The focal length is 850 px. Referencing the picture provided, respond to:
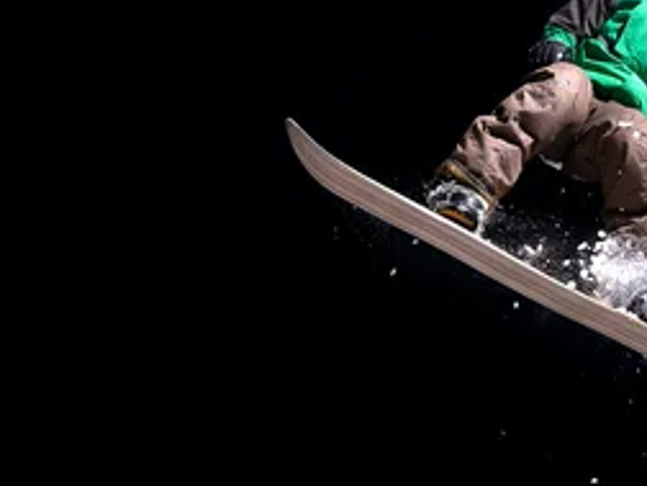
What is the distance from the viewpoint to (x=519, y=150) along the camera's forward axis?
12.2 ft

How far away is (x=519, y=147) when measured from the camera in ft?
12.2

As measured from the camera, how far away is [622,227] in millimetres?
4033

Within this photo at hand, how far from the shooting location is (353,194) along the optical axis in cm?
373

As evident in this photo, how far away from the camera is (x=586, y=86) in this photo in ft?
12.8

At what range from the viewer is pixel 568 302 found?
357cm

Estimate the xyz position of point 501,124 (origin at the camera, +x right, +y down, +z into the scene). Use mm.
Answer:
(793, -526, 3754)

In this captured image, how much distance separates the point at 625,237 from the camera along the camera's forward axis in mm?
4015

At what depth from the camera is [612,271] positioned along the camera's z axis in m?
4.06

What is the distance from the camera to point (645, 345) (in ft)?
12.3
